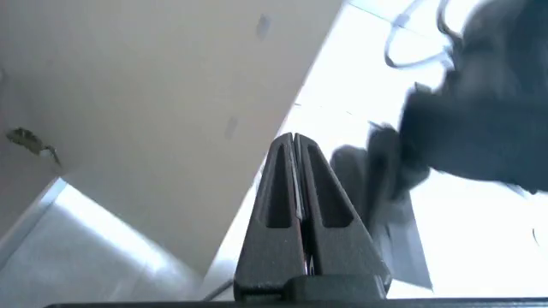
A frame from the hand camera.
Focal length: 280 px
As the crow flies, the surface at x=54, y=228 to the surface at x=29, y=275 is 110 millimeters.
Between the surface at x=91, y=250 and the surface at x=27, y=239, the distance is 137 millimeters.
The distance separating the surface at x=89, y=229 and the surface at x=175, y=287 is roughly 257 millimeters.
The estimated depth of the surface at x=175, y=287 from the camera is 676 millimeters.
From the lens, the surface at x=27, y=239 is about 638 millimeters away.
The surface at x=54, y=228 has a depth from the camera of 665 millimeters.
